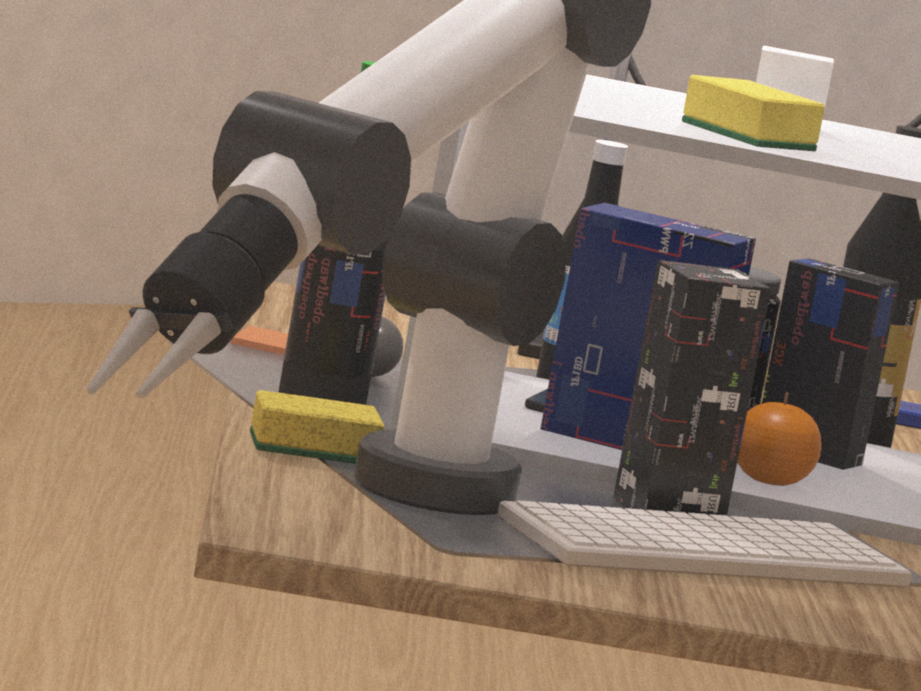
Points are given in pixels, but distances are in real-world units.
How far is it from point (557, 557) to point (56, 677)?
1.771 metres

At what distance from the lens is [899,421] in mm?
3569

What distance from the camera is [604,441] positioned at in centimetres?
315.4

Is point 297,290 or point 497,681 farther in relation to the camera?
point 497,681

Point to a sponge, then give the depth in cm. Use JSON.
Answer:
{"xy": [753, 113], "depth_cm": 304.8}

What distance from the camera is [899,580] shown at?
289.5 cm

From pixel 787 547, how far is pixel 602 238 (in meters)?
0.373

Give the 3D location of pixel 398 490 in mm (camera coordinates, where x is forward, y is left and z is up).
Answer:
(2875, 48, -113)

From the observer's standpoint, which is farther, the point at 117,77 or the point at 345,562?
the point at 117,77

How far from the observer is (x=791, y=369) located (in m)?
3.250

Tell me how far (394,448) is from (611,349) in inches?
12.16

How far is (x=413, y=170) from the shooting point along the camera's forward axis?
7.153 m

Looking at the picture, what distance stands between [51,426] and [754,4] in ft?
5.704

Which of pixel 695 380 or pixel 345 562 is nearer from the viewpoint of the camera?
pixel 345 562

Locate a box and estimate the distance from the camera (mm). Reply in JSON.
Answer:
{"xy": [832, 352], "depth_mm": 3228}

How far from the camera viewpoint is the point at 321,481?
2.919 m

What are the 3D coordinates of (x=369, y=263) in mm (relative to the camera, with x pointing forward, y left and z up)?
(3101, 76, 69)

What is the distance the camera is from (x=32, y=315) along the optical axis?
654.8 centimetres

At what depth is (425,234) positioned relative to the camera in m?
2.870
